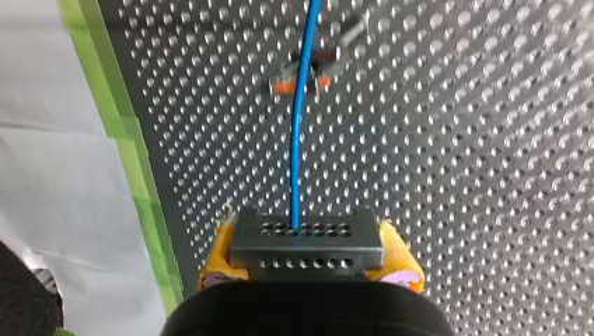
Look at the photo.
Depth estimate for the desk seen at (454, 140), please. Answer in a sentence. The estimated depth of the desk seen at (454, 140) from the camera is 0.366m.
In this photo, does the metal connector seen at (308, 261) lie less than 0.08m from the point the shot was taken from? Nope.
